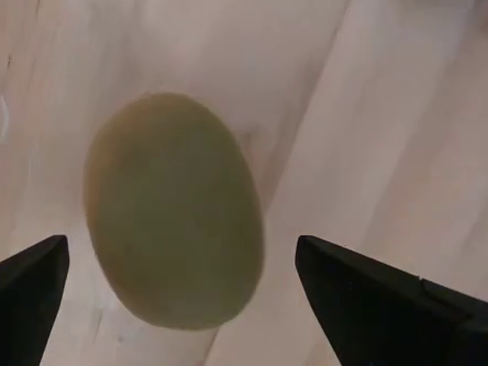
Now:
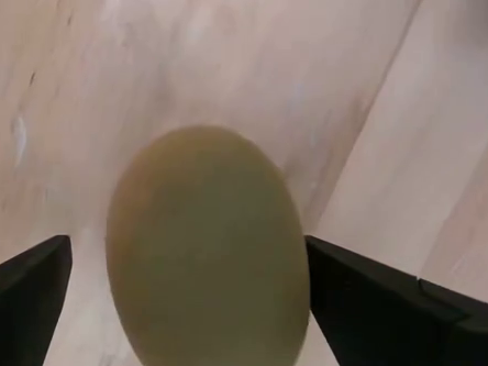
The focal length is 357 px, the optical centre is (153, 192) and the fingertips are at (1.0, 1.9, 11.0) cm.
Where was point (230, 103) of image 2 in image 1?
[191, 71]
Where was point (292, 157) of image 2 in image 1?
[252, 119]
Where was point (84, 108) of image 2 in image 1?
[58, 84]
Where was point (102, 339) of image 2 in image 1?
[93, 294]
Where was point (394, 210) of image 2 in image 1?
[347, 161]
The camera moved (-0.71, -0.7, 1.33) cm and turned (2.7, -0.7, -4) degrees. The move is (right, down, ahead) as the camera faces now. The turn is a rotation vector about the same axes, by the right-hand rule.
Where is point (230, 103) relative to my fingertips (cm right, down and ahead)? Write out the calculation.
Same point in image 1: (191, 71)
Lens distortion: small
With the camera's turn undone = (191, 71) rotated by (-2.7, 0.7, 4) degrees = (202, 92)
Parallax in x = 202 - 230 = -28 px
Pixels from centre = 202 - 153 = 49 px
Depth = (focal length × move right - pixels from centre × move ahead) / parallax = (357 × (-0.71) - 49 × 1.33) / (-28) = (-253.47 - 65.17) / (-28) = -318.64 / (-28) = 11.4 cm
Right of the camera = (x - centre x) × depth / focal length = (230 - 153) × 11.4 / 357 = 2.5 cm
Down from the camera = (y - centre y) × depth / focal length = (103 - 192) × 11.4 / 357 = -2.8 cm
From the fingertips = (right, down, depth) - fingertips = (2.5, -2.8, 11.4) - (1.0, 1.9, 11.0) = (1.5, -4.7, 0.4) cm
Between the fingers? no
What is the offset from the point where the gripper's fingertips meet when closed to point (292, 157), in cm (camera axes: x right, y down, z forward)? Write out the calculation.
Same point in image 1: (252, 119)
Lens distortion: small
With the camera's turn undone = (252, 119) rotated by (-2.7, 0.7, 4) degrees = (260, 143)
Parallax in x = 260 - 292 = -32 px
Pixels from centre = 260 - 153 = 107 px
Depth = (focal length × move right - pixels from centre × move ahead) / parallax = (357 × (-0.71) - 107 × 1.33) / (-32) = (-253.47 - 142.31) / (-32) = -395.78 / (-32) = 12.4 cm
Right of the camera = (x - centre x) × depth / focal length = (292 - 153) × 12.4 / 357 = 4.8 cm
Down from the camera = (y - centre y) × depth / focal length = (157 - 192) × 12.4 / 357 = -1.2 cm
From the fingertips = (right, down, depth) - fingertips = (4.8, -1.2, 12.4) - (1.0, 1.9, 11.0) = (3.8, -3.1, 1.4) cm
Between the fingers? no
